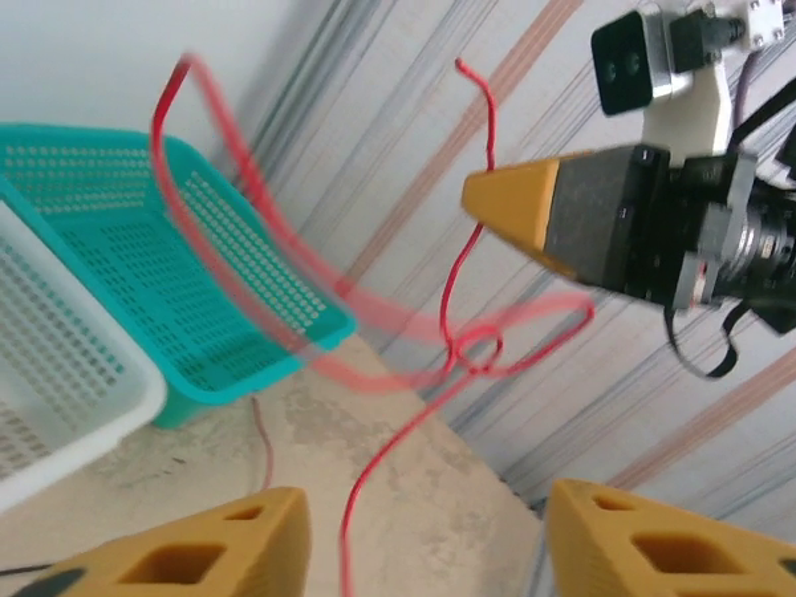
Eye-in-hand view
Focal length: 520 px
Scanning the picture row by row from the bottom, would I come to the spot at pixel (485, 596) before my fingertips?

Yes.

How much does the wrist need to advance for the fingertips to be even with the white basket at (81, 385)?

273 mm ahead.

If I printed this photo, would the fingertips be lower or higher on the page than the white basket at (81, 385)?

In the photo, the fingertips appear lower than the white basket at (81, 385).

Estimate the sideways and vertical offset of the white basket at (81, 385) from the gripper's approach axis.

Shift 274 mm left and 159 mm down.

